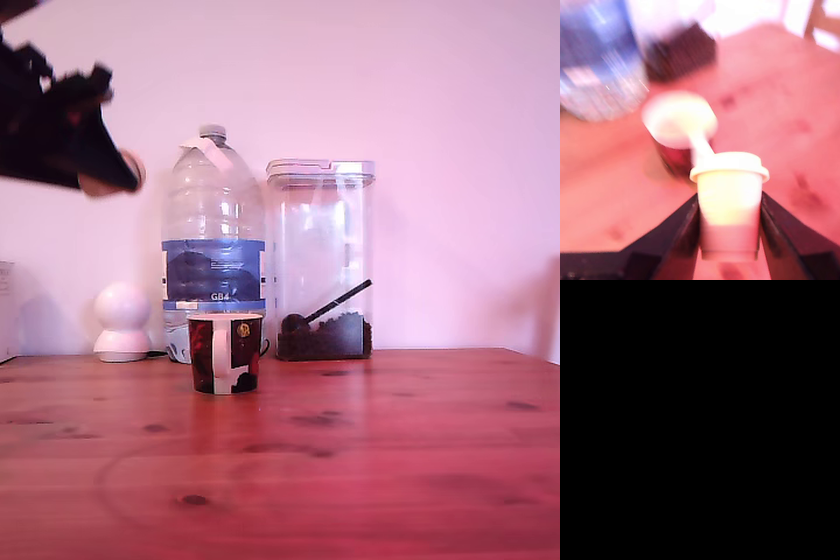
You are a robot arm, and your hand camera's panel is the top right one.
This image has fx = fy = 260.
[INFO] camera-to-capsule at 730,201 distance: 4.1 inches
[INFO] farther of pixel 591,17 and pixel 834,52: pixel 834,52
[INFO] camera range to pixel 616,226: 13.3 inches
[INFO] pixel 736,125/pixel 774,204 closer to camera: pixel 774,204
